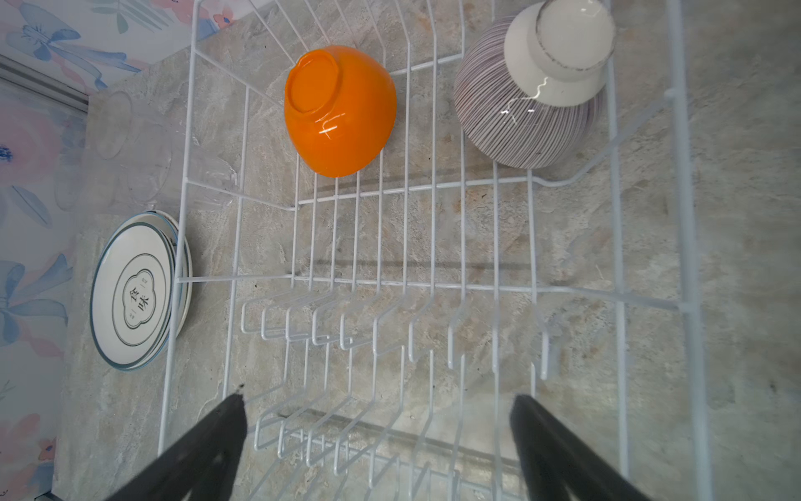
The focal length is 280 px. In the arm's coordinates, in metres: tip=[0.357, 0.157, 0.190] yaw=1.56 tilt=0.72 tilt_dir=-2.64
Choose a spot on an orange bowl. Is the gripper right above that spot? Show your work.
Orange bowl: at (340, 110)
Going straight down, the gripper lands at: (452, 337)
Offset right in the picture ≈ -0.074 m
Offset up in the picture ≈ 0.180 m
Picture right, in the arm's axes = (cos(yaw), sin(yaw)) = (cos(1.56), sin(1.56)) = (0.011, 1.000)
Picture up, in the arm's axes = (-sin(yaw), cos(yaw)) = (-1.000, 0.011)
Move = offset right × picture right + offset up × picture up = -0.074 × (0.011, 1.000) + 0.180 × (-1.000, 0.011) = (-0.181, -0.072) m
New position = tip + move = (0.357, 0.157) + (-0.181, -0.072) = (0.176, 0.085) m
Distance to move = √((-0.181)² + (-0.072)²) = 0.195 m
Lined up (within 0.02 m)? 0.195 ≥ 0.02, so no
